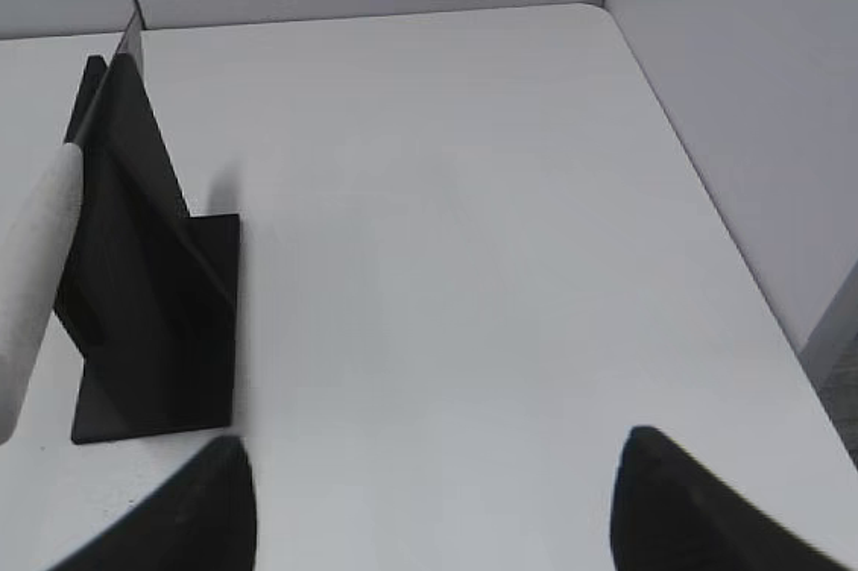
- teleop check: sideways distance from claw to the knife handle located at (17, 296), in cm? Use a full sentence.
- For the fingers to line up with the knife handle located at (17, 296), the hand should shift 13.3 cm to the left.
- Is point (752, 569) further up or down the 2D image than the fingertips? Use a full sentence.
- Point (752, 569) is further down in the 2D image.
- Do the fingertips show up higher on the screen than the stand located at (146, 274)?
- No.
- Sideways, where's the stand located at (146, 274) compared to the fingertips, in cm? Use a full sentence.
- Lining my fingers up with the stand located at (146, 274) takes a sideways move of 13.9 cm to the left.
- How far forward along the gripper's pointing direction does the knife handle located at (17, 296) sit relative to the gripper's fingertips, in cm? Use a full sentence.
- The approach-axis offset between the TCP and the knife handle located at (17, 296) is 13.0 cm.
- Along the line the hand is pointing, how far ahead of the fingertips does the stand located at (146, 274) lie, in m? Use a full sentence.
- Counting only the direction the gripper points, the stand located at (146, 274) is ahead of the jaw tips by 0.253 m.
